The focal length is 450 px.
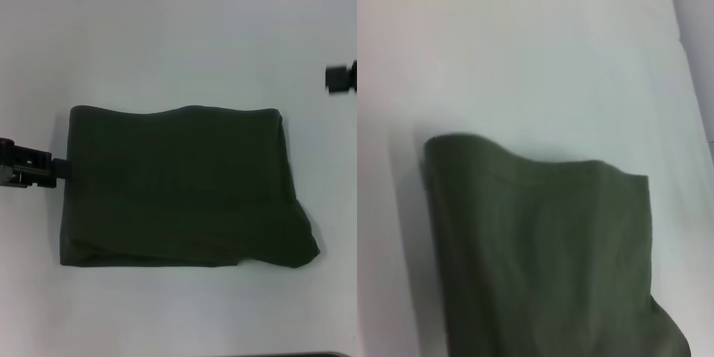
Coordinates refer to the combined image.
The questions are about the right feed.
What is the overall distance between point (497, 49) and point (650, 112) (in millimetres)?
322

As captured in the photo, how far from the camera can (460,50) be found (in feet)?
0.993

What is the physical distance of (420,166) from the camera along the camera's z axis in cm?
25.1

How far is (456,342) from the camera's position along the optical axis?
22.8 centimetres

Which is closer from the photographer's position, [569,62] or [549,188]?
[549,188]

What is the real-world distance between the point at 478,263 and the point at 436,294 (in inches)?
1.16

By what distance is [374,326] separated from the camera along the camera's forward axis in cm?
20.6

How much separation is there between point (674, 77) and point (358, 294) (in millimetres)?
656

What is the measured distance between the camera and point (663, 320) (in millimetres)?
422

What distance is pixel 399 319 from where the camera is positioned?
8.54 inches

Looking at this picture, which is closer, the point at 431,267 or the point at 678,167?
the point at 431,267

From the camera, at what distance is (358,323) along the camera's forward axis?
20.0cm

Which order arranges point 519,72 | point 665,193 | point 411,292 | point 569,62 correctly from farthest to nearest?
point 665,193
point 569,62
point 519,72
point 411,292

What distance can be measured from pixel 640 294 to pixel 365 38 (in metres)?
0.289

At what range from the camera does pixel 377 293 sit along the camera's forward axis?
0.211 metres

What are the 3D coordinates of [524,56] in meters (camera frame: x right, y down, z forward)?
(-0.009, -0.099, 0.368)

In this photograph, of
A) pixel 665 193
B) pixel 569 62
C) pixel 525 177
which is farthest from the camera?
pixel 665 193

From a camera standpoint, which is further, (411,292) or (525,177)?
(525,177)

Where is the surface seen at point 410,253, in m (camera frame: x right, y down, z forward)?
(-0.064, 0.038, 0.231)

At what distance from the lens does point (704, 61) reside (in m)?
0.846

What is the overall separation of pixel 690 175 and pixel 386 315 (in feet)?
1.876

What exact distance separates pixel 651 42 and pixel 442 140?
0.524m

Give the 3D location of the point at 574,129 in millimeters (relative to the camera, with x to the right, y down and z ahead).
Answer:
(35, -45, 411)
